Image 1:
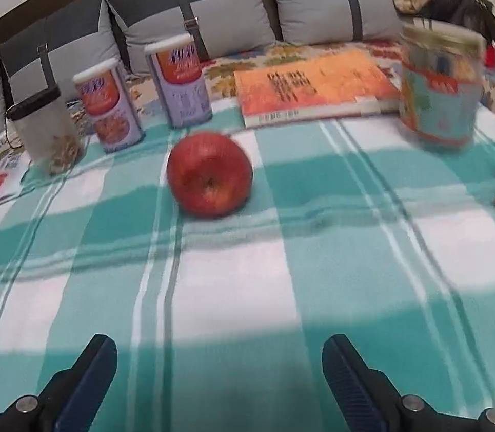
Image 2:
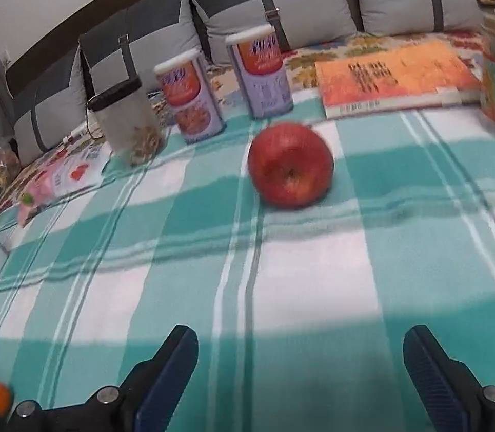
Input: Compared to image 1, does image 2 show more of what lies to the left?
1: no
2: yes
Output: 2
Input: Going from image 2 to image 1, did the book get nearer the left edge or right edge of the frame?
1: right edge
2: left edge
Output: 2
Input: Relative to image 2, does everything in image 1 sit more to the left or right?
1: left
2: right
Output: 1
